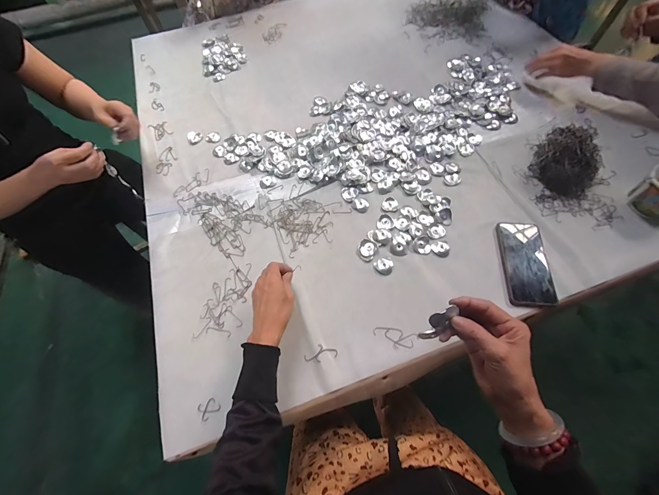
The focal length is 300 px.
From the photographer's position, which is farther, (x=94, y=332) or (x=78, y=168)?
(x=94, y=332)

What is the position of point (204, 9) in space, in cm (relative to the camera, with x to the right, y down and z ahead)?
(-46.4, -88.0, 109.9)

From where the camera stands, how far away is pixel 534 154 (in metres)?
0.67

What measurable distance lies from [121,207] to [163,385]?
2.166 ft

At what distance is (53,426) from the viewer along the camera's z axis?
119.3 centimetres

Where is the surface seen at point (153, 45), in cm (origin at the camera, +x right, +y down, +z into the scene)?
(-57.3, -65.7, 96.6)

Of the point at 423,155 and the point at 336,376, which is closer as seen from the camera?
the point at 336,376

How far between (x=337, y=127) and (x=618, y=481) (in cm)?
154.6

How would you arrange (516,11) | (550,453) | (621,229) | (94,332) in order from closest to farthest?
(550,453) → (621,229) → (516,11) → (94,332)

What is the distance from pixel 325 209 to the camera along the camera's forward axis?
645 mm

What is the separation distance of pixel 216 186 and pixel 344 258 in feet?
1.15

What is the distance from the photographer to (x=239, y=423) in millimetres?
356

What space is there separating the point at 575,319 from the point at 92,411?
6.867 ft

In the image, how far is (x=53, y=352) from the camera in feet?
4.23

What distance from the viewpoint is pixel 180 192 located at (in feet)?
2.25

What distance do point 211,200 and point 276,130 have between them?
9.76 inches

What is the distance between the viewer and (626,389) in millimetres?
1138

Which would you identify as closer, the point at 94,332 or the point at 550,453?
the point at 550,453

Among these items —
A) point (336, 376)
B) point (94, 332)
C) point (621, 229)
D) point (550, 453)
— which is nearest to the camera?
point (550, 453)

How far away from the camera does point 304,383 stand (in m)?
0.48

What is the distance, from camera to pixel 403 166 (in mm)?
686

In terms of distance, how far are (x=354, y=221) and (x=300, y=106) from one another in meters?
0.39

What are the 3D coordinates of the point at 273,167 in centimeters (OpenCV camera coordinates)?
(-13.3, -18.8, 70.2)
